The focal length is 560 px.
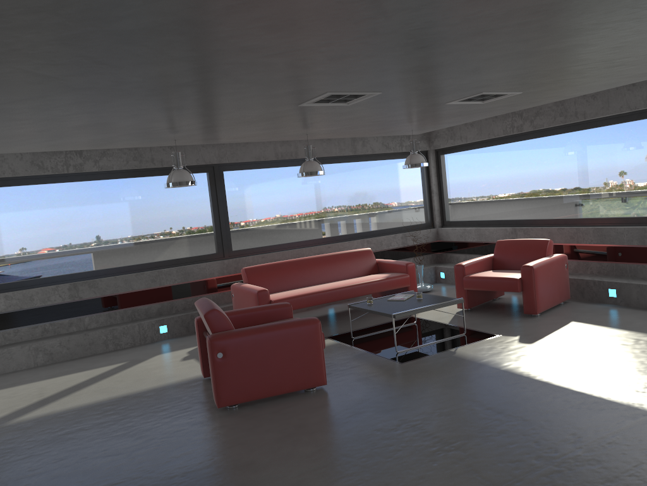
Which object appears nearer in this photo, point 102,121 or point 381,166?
point 102,121

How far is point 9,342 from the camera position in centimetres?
732

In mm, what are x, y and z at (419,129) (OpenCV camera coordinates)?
(1444, -1710, 8451)

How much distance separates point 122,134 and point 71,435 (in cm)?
299

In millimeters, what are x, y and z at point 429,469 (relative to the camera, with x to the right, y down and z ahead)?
(670, 1422, 3528)

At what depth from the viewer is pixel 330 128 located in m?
7.18

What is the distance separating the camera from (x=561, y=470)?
3352mm

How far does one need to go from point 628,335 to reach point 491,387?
2102mm

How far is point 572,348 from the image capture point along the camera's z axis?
563 centimetres

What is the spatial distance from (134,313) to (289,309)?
311cm

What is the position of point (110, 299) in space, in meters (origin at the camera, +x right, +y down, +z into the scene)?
(-3.01, 0.80, 7.92)

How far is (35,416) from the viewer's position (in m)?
5.28

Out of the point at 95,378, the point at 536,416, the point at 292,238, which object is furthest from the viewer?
the point at 292,238

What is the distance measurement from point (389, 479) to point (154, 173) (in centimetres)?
614

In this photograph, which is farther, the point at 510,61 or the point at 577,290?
the point at 577,290

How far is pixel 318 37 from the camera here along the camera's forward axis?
3084mm

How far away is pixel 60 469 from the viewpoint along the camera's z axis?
409cm

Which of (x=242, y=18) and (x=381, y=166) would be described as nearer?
(x=242, y=18)

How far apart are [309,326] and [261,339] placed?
461 millimetres

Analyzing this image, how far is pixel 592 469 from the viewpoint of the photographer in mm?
3329

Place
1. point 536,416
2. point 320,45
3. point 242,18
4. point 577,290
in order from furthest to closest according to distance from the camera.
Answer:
point 577,290 → point 536,416 → point 320,45 → point 242,18

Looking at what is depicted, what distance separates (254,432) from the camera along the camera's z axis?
438 centimetres

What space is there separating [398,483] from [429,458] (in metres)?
0.36
